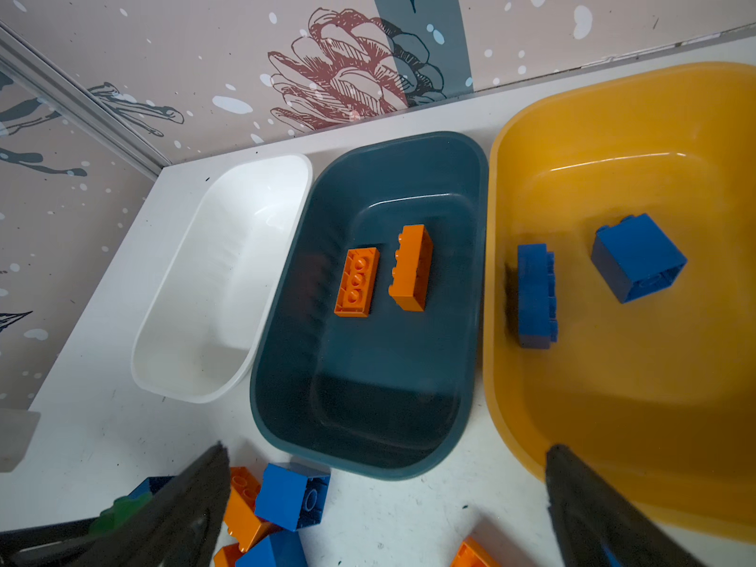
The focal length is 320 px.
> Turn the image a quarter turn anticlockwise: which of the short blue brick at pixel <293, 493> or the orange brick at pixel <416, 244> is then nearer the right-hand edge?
the short blue brick
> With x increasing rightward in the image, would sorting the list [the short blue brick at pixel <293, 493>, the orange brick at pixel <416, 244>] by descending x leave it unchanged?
no
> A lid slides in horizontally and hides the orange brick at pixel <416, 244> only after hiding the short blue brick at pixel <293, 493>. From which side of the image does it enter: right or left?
left
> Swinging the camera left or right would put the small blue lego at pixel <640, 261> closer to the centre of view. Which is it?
right
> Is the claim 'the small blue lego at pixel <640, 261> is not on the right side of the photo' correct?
no
